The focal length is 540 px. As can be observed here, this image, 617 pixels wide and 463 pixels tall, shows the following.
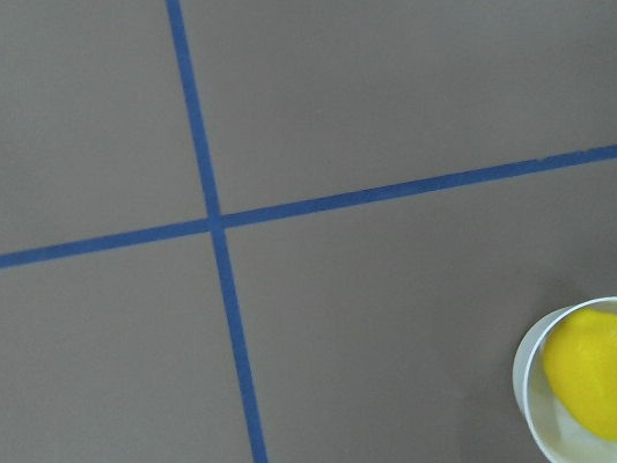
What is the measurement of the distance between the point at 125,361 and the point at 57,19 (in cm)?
24.6

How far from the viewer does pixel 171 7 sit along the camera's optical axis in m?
0.375

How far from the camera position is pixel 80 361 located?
1.216ft

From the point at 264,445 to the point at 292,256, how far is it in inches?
5.15

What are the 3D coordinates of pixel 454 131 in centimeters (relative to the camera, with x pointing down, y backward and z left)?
(-7.1, -38.0, -10.3)

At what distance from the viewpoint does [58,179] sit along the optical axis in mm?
372

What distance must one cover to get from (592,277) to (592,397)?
8.6 centimetres

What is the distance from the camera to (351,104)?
14.90 inches

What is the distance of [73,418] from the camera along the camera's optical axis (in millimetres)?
370

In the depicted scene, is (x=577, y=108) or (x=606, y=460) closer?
(x=606, y=460)

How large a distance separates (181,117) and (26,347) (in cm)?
19.2

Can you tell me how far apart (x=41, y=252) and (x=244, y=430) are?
0.613 feet

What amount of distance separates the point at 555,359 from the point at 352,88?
0.225 metres

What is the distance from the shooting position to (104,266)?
372 mm

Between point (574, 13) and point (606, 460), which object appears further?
point (574, 13)

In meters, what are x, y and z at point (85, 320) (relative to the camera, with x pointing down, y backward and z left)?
(0.061, -0.371, 0.155)

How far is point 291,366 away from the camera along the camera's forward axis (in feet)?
1.230

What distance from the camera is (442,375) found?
14.88 inches

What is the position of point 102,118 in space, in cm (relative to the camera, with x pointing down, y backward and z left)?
(-7.9, -37.3, 14.5)

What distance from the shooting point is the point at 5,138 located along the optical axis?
0.371 meters
